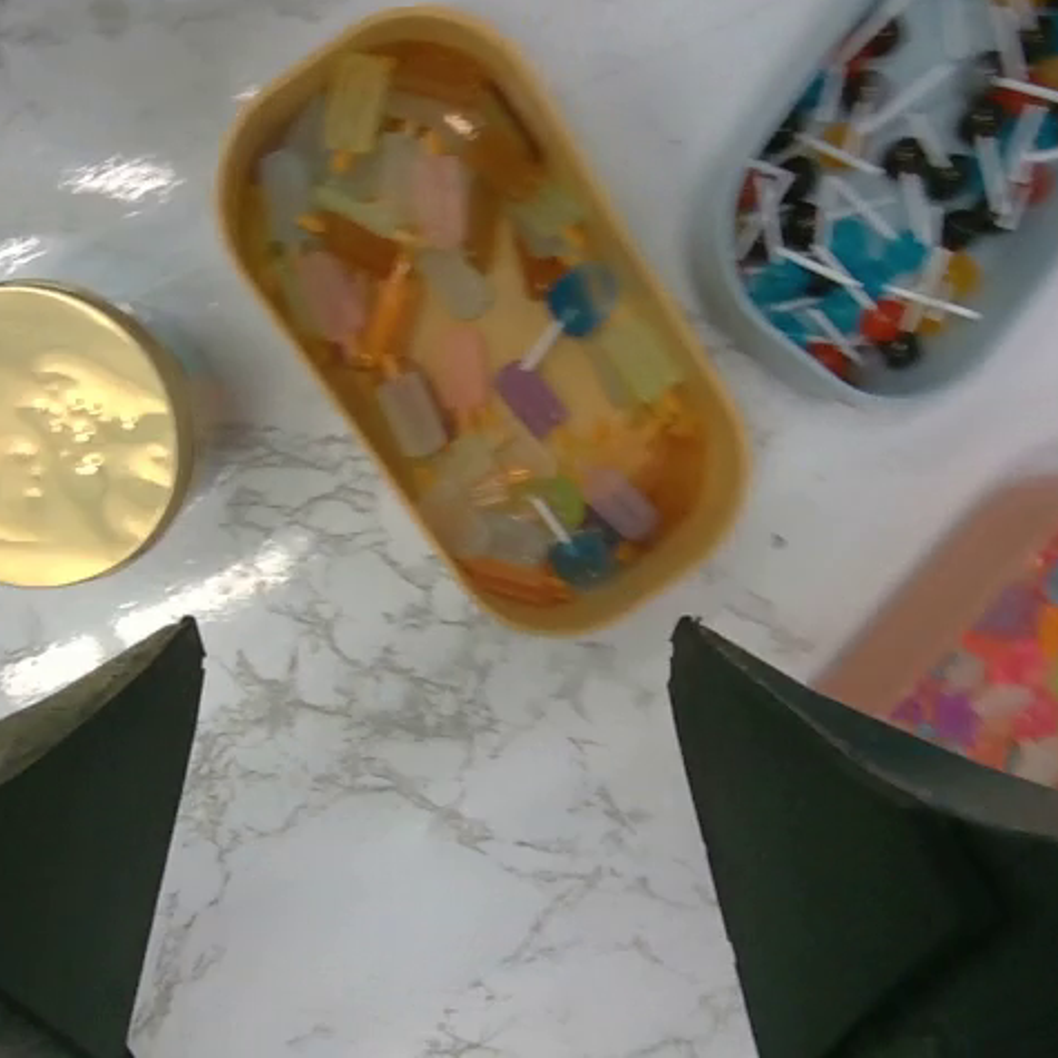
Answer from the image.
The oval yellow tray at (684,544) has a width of 10 centimeters.
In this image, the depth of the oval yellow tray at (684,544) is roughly 29 centimeters.
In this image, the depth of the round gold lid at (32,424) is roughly 23 centimeters.
